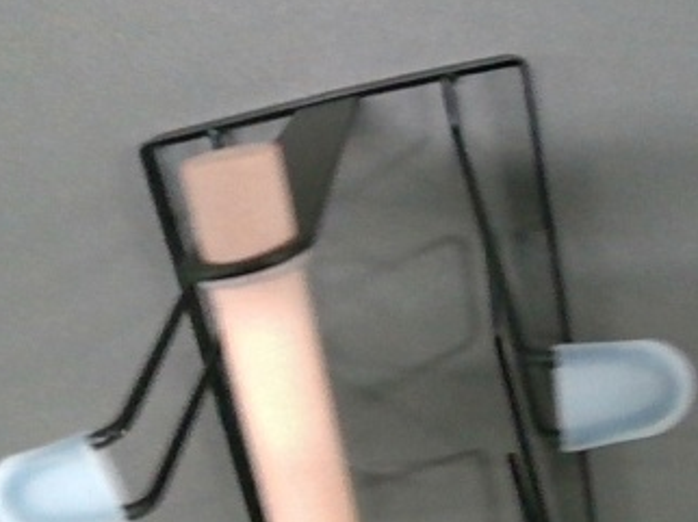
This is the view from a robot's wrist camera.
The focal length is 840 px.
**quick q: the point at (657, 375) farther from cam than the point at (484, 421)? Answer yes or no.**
no

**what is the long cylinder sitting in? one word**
Rack

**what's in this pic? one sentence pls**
A blurry close-up of a black wire rack with light blue end tips, holding a pale pink cylinder, against a grey surface.

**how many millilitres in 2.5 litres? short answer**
2500 ml

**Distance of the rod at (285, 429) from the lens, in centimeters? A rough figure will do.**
12 centimeters

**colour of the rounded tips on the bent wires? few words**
Light blue

